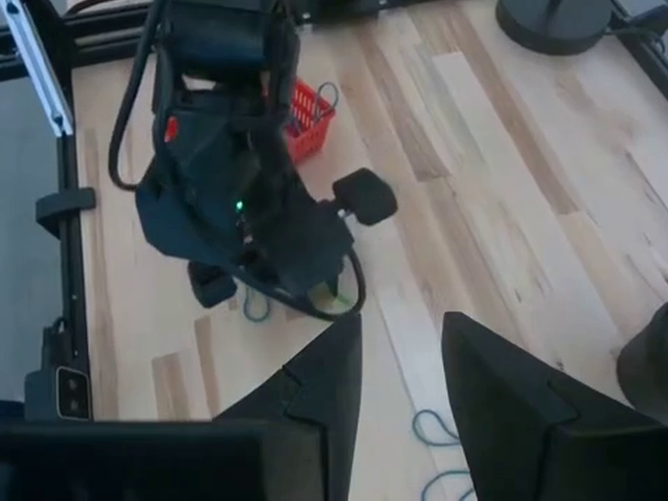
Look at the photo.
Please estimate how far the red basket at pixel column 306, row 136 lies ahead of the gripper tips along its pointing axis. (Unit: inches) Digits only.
16
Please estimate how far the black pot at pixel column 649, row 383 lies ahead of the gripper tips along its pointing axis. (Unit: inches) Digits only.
9
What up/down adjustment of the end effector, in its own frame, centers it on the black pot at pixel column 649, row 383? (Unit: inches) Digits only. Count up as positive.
-7
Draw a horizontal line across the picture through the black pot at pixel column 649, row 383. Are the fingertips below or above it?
above
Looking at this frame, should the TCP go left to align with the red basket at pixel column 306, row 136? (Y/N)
Y
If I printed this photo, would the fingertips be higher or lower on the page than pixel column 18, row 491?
higher
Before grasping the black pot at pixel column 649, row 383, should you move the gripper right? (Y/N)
Y
